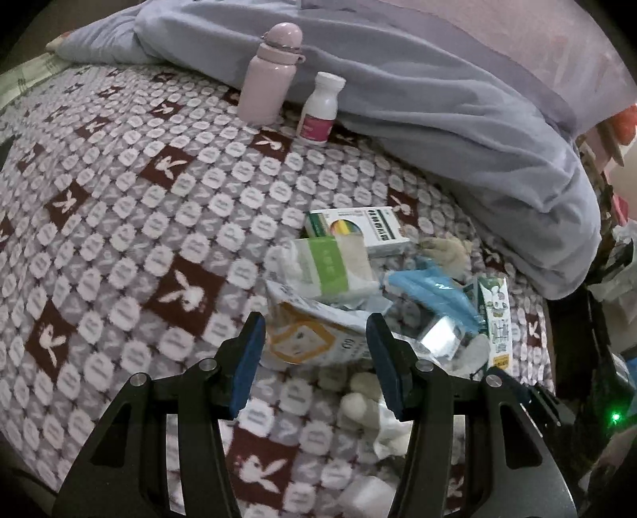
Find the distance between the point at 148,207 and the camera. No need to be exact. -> approximately 199 mm
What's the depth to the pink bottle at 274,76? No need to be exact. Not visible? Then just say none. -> approximately 258 mm
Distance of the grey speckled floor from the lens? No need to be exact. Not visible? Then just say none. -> none
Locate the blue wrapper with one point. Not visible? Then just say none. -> 432,291
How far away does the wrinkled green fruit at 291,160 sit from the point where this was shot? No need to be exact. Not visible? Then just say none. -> none
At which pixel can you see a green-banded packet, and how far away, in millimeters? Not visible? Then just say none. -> 329,267, 199 mm
